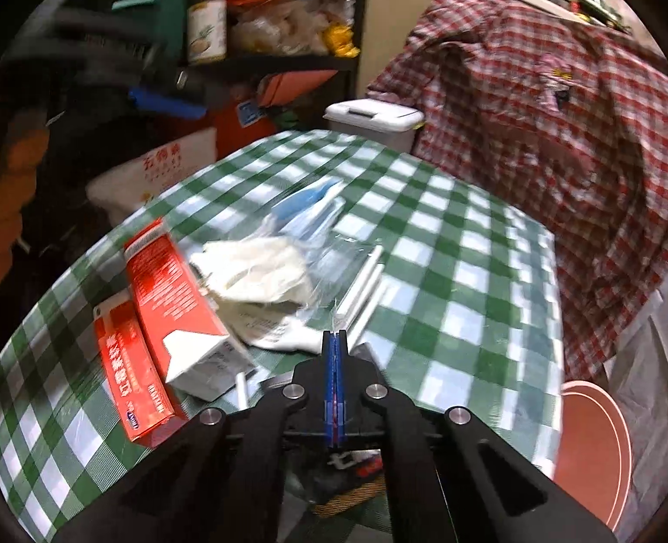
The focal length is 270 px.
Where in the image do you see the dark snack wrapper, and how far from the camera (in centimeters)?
[355, 463], 11.2 centimeters

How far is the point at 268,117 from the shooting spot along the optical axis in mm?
541

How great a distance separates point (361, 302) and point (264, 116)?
1.761 ft

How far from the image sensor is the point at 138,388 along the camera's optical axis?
10.5 centimetres

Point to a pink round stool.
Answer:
(594, 450)

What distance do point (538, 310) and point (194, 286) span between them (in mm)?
277

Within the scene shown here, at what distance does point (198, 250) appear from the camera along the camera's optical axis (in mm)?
216

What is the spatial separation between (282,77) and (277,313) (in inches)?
20.10

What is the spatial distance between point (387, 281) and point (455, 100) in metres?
0.626

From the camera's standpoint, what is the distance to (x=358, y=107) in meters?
0.535

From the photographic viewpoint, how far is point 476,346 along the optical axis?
17.1cm

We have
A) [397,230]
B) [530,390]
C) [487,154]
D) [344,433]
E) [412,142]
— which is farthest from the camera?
[412,142]

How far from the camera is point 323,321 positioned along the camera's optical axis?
17.9cm

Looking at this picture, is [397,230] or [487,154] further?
[487,154]

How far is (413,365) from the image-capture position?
16.0 centimetres

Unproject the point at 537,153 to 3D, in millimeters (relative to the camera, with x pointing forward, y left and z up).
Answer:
(420, -454, 265)

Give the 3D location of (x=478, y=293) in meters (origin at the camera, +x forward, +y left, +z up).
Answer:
(0.207, -0.126, -0.019)

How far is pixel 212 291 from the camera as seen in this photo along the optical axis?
0.390 feet

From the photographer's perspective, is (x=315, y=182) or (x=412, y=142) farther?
(x=412, y=142)
